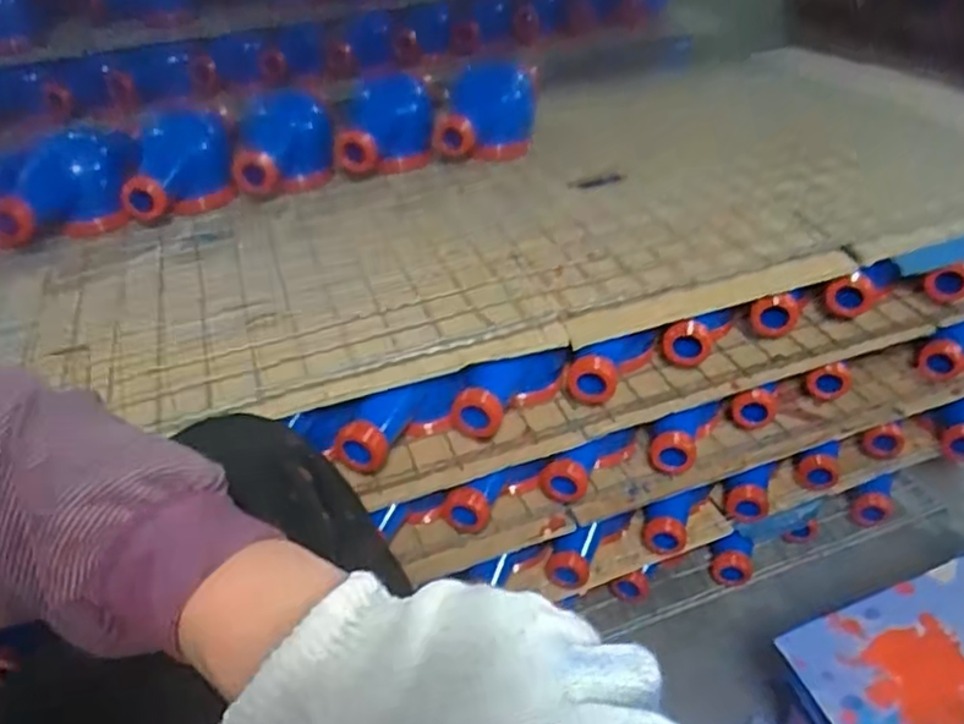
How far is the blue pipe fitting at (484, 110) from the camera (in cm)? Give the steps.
Endpoints: (437, 117), (534, 117)
True size ≈ 10.7 cm
Size in the image = 534 - 437 = 97 px
Focal length ≈ 780 px
Distance from the camera = focal length * true size / size in the image = 780 * 10.7 / 97 = 86.0 cm
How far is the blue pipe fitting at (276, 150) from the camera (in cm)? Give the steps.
Endpoints: (282, 89), (282, 191)
True size ≈ 11.5 cm
Size in the image = 191 - 89 = 102 px
Distance from the camera = focal length * true size / size in the image = 780 * 11.5 / 102 = 87.9 cm
